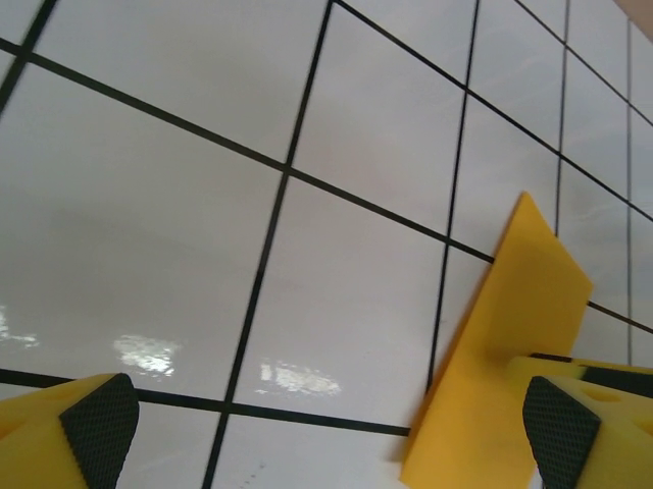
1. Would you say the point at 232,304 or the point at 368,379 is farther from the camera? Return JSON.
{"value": "point at 368,379"}
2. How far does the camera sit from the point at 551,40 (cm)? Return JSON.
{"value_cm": 30.9}
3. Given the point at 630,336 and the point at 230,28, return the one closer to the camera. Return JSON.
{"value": "point at 230,28"}
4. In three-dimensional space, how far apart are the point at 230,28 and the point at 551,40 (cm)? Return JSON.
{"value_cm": 26.4}
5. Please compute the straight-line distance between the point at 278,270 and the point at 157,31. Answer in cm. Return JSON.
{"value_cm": 10.6}
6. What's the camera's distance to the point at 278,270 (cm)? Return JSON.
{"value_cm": 16.9}
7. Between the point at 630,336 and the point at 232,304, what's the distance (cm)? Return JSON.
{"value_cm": 31.2}
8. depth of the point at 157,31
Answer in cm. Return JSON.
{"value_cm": 15.8}
